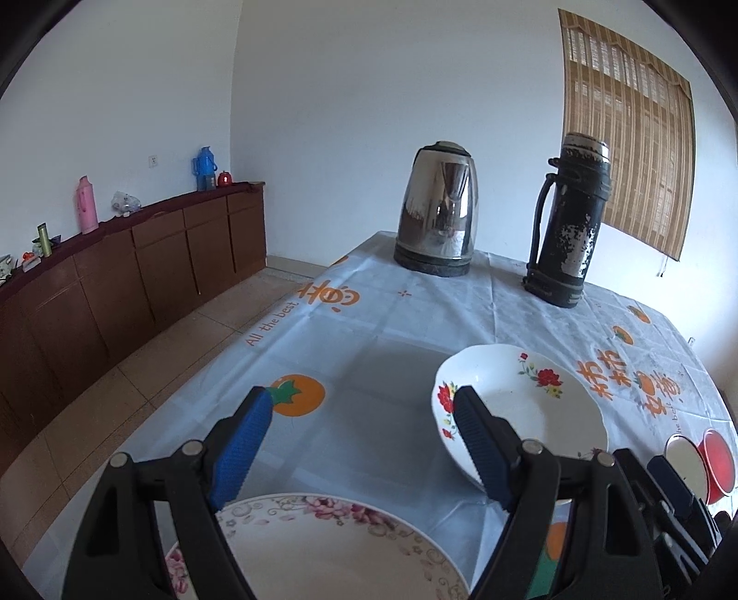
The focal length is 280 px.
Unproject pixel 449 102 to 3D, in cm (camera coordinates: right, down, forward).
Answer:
(53.2, -128.8, 128.1)

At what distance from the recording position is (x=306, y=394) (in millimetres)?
252

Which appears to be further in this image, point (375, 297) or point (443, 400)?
point (375, 297)

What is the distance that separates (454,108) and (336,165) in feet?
2.986

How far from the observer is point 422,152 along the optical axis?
1.470ft

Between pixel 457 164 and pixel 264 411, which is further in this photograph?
pixel 457 164

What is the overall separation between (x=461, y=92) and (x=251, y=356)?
5.953 feet

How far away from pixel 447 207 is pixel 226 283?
6.618 feet

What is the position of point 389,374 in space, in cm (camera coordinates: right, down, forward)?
(2.9, 6.0, 28.3)

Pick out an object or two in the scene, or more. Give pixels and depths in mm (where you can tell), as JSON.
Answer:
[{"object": "cabinet", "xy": [132, 267], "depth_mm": 1238}, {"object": "tablecloth", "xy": [378, 369], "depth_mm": 287}, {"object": "bamboo blind", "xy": [632, 153]}]

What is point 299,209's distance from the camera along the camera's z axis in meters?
2.087

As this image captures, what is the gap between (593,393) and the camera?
0.250 meters

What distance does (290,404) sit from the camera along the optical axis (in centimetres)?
24.0

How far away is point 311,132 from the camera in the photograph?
1.718 metres

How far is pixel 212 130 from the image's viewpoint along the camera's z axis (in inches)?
70.45

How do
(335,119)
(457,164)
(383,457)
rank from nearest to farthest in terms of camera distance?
(383,457) < (457,164) < (335,119)

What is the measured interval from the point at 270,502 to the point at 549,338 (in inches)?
15.94

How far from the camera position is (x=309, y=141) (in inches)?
69.21
